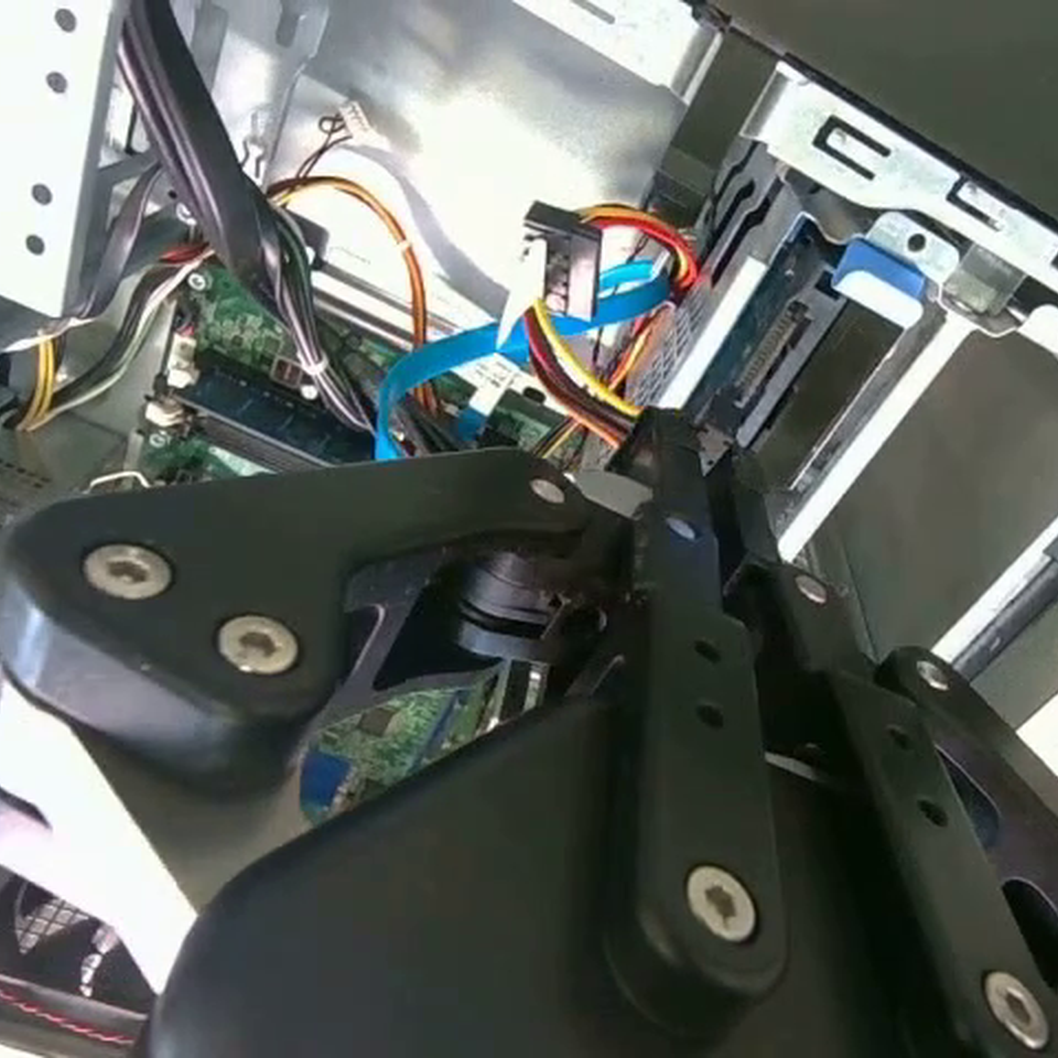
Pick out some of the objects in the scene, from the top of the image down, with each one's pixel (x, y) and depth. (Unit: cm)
1. white cable connector: [351, 113], 29.0 cm
2. black cable bundle: [126, 228], 23.1 cm
3. black cable bundle: [261, 245], 22.4 cm
4. black power connector: [571, 247], 17.3 cm
5. white cable connector: [530, 276], 17.3 cm
6. green circuit board: [230, 320], 31.9 cm
7. black cable bundle: [122, 342], 32.3 cm
8. white cable connector: [159, 413], 31.9 cm
9. green circuit board: [166, 457], 35.0 cm
10. green circuit board: [386, 743], 43.7 cm

